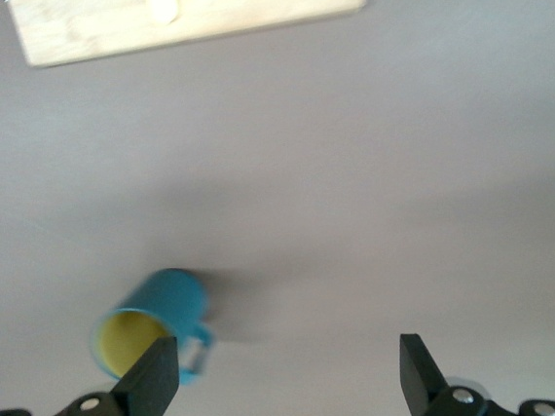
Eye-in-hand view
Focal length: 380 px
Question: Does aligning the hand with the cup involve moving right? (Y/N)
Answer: N

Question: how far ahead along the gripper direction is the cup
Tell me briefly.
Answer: Still 7.7 in.

